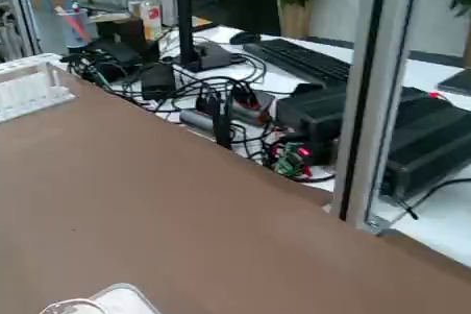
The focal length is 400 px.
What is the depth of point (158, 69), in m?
1.036
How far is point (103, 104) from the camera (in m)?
0.916
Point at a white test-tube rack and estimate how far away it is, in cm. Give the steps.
Pixel: (14, 98)
Endpoints: (14, 76), (26, 114)
Size in pixels = sqrt((26 - 14)^2 + (114 - 76)^2) = 40 px
Actual size: about 8.6 cm
Depth = focal length * actual size / size in pixels = 400 * 8.6 / 40 = 86.0 cm
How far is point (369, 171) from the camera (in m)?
0.449
